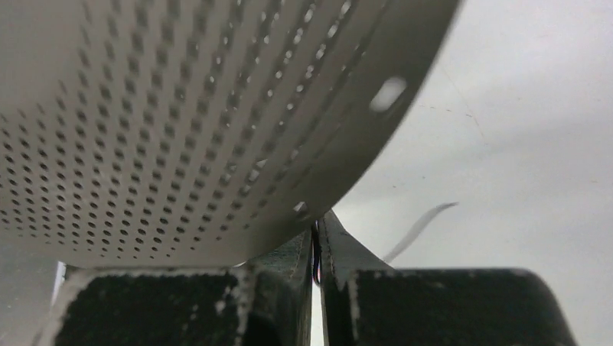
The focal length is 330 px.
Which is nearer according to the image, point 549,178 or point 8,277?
point 549,178

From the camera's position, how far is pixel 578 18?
1.110ft

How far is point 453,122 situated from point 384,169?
84 millimetres

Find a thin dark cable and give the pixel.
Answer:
[317, 259]

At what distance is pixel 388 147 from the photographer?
0.325 metres

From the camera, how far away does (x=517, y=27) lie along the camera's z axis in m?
0.351

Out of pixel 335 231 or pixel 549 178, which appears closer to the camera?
pixel 335 231

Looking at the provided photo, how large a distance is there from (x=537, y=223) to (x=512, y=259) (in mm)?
39

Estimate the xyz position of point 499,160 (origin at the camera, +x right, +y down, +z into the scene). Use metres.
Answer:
(0.177, -0.012, 0.294)

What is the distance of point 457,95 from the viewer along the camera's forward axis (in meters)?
0.332

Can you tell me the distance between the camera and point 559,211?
26.4 cm

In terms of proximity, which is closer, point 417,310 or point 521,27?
point 417,310

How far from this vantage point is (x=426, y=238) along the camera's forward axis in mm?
280

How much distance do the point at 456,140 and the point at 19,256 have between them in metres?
0.478

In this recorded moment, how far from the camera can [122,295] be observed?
0.034 meters

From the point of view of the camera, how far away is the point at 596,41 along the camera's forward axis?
32.2 cm

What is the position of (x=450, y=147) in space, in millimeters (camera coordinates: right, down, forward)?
(138, -24, 310)

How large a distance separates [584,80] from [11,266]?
2.041ft
